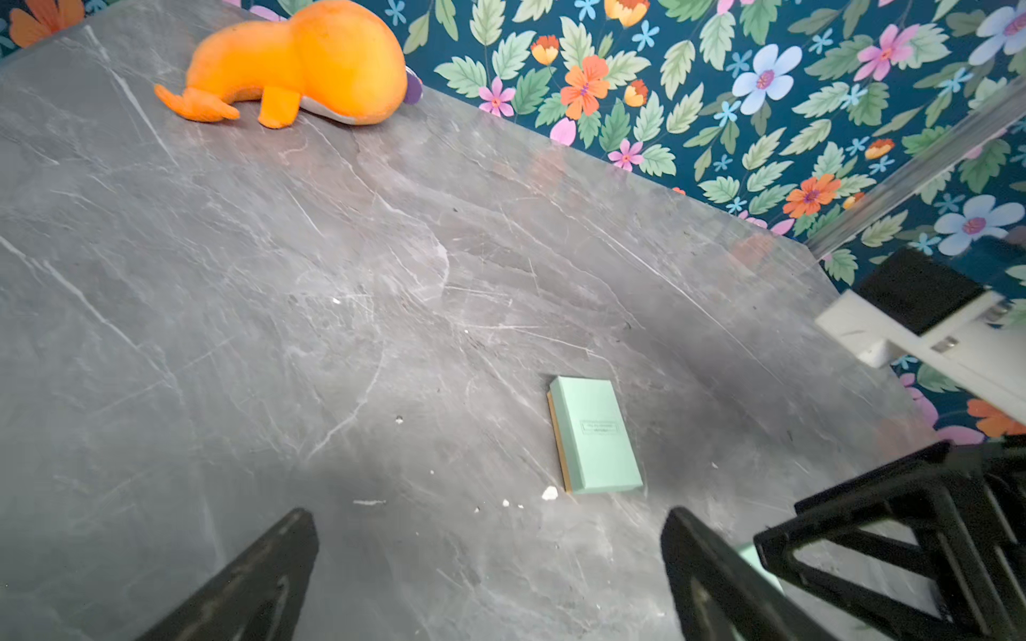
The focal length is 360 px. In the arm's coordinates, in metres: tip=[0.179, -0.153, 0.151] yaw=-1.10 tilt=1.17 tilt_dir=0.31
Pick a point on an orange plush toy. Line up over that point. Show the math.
Orange plush toy: pixel (326, 63)
Going straight down, the gripper lands at: (402, 579)
Error right in the picture ≈ -0.144 m
Error up in the picture ≈ 0.378 m
Picture right, in the arm's axes = (cos(yaw), sin(yaw)) = (cos(-1.10), sin(-1.10)) = (0.454, -0.891)
Picture up, in the arm's axes = (-sin(yaw), cos(yaw)) = (0.891, 0.454)
Move = error right · picture right + error up · picture up = -0.144 · (0.454, -0.891) + 0.378 · (0.891, 0.454) = (0.271, 0.300) m
Target = tip + move = (0.179, -0.153) + (0.271, 0.300) = (0.450, 0.147) m
Length of the move = √(0.271² + 0.300²) = 0.404 m
Lined up already (within 0.02 m)? 0.404 ≥ 0.02, so no
